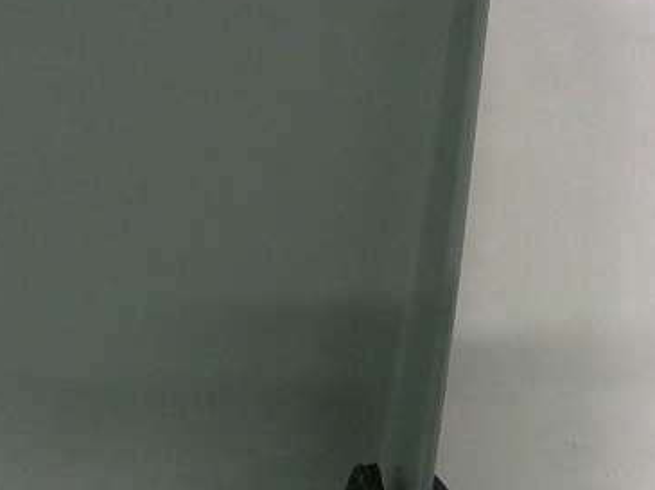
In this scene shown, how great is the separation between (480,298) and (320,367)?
65 millimetres

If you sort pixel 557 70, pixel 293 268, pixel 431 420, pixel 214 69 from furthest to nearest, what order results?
pixel 557 70
pixel 214 69
pixel 293 268
pixel 431 420

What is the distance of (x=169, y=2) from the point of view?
0.18 m

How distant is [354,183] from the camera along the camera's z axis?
0.14 meters

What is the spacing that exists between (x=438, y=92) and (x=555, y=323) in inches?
2.35

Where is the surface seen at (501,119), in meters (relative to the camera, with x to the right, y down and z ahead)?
(0.047, -0.034, 0.199)

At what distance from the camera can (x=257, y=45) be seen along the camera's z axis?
163 millimetres

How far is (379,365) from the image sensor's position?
117 millimetres

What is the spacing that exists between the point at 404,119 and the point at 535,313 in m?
0.06

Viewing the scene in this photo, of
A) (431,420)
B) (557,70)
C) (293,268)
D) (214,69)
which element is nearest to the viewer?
(431,420)

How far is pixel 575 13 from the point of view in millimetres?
212

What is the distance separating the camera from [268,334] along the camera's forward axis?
12.4 cm

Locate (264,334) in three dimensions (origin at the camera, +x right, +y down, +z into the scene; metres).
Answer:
(-0.011, 0.016, 0.124)

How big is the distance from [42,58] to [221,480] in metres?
0.12

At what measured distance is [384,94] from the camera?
147 mm

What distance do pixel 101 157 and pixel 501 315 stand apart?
9.6 centimetres

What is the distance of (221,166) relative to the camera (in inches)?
5.78

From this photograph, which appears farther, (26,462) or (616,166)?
(616,166)

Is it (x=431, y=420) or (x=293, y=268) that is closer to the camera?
(x=431, y=420)

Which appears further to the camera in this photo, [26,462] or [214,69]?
[214,69]

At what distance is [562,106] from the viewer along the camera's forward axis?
0.644 ft

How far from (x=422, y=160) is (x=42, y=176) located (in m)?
0.08

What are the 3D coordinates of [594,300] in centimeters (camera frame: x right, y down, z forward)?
(6.1, 1.3, 16.4)
